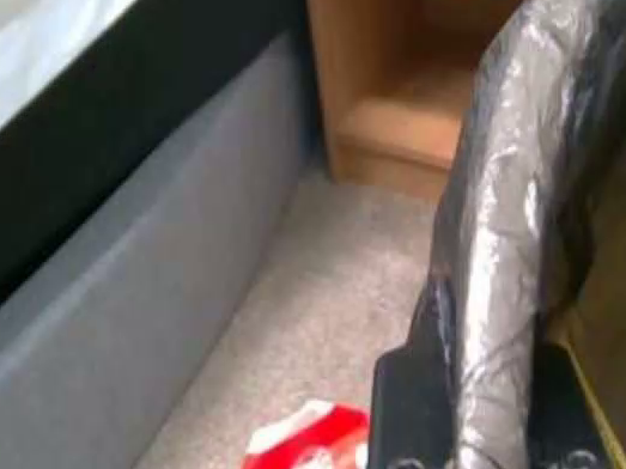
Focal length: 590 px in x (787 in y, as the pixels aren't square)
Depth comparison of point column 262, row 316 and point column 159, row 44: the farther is point column 262, row 316.
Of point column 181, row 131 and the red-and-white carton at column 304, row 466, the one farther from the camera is point column 181, row 131.
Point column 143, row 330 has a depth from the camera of 60 centimeters.
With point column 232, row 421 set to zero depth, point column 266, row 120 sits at 13 centimeters.
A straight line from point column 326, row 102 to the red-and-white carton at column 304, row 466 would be 41 centimeters long.
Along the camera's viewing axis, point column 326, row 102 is 81 centimeters out.
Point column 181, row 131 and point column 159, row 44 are 8 centimeters apart.
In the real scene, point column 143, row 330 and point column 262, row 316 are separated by 16 centimeters, point to point.
